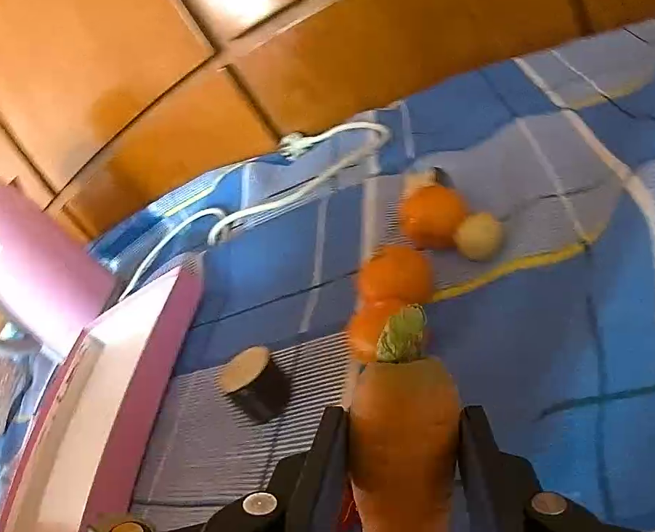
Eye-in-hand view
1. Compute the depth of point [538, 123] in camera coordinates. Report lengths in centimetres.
30.0 cm
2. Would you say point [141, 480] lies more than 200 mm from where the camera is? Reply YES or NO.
YES
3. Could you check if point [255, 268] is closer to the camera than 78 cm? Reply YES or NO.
YES
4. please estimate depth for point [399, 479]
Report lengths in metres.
0.101 m
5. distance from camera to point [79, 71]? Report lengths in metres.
0.504 m
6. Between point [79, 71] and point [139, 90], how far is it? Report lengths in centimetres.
10.4 cm
